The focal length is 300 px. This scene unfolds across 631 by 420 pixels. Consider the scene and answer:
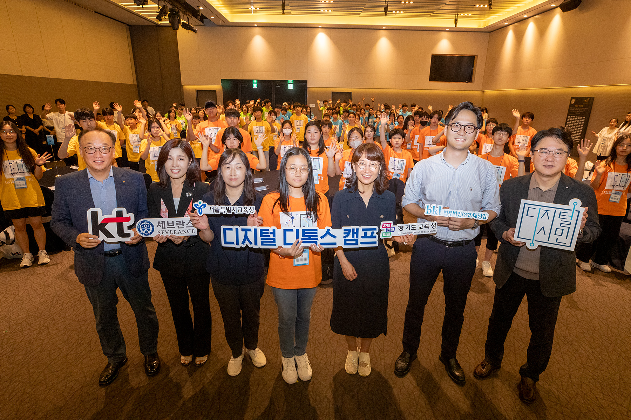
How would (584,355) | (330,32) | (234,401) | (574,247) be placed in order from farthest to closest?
(330,32)
(584,355)
(234,401)
(574,247)

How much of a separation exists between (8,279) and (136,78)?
14849mm

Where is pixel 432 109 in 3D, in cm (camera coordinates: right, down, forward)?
(616, -531, 1588)

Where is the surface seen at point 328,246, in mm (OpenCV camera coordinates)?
(81, 218, 1810)

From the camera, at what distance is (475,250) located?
2.25 meters

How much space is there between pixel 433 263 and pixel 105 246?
2.35 m

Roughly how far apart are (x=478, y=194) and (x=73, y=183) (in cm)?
277

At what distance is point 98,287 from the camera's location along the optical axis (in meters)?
2.15

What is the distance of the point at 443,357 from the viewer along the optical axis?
249 centimetres

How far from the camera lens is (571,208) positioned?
5.83 feet

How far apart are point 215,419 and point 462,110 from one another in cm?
272

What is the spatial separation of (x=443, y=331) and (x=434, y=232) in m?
1.00

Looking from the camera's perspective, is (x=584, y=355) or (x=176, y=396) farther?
(x=584, y=355)

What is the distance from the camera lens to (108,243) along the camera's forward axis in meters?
2.09

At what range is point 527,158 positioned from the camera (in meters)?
6.08

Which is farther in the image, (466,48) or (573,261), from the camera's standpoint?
(466,48)

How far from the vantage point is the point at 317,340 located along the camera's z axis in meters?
2.86

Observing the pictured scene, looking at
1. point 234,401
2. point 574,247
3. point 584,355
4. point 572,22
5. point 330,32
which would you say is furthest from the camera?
point 330,32

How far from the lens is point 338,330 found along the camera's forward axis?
233 centimetres

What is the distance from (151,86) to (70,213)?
16299 mm

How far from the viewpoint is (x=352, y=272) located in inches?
82.0

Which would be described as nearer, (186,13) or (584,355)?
(584,355)

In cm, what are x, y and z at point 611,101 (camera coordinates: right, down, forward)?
(873, -320, 889)
